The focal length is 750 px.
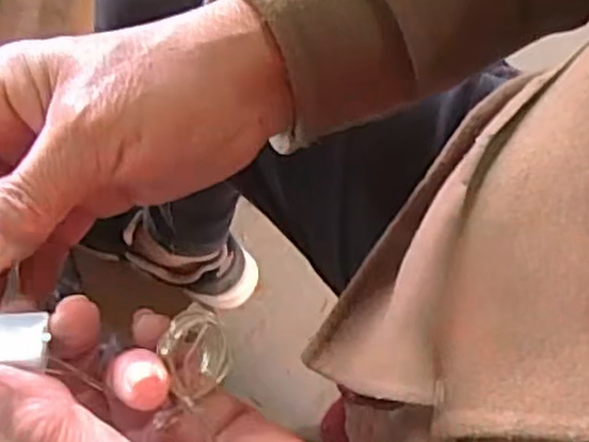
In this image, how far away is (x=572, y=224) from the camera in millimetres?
216

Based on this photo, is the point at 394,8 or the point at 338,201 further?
the point at 338,201

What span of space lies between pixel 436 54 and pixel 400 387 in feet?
0.542

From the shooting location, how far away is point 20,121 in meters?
0.238

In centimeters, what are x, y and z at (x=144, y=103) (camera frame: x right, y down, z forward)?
(-4.6, -3.6, 22.8)

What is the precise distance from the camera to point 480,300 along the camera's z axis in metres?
0.246

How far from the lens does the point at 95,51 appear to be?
236 mm

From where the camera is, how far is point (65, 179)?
22.7 centimetres

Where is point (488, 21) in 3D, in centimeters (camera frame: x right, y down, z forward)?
(7.6, -7.8, 29.6)

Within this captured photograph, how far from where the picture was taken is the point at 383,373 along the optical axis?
0.378 meters

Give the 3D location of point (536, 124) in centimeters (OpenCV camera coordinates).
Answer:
(7.7, -3.1, 24.0)

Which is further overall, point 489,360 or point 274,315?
point 274,315

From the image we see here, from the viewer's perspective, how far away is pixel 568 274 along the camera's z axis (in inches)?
8.83

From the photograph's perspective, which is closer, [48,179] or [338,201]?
[48,179]

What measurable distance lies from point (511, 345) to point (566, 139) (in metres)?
0.066

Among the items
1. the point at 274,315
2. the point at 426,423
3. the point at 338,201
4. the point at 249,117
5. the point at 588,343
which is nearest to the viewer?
the point at 588,343

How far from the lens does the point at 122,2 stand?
1.463 ft

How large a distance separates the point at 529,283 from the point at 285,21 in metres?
0.116

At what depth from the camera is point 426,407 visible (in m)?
0.348

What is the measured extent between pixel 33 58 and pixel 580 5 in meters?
0.226

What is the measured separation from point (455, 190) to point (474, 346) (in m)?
0.159

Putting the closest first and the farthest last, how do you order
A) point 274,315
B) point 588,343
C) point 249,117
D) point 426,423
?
point 588,343 < point 249,117 < point 426,423 < point 274,315
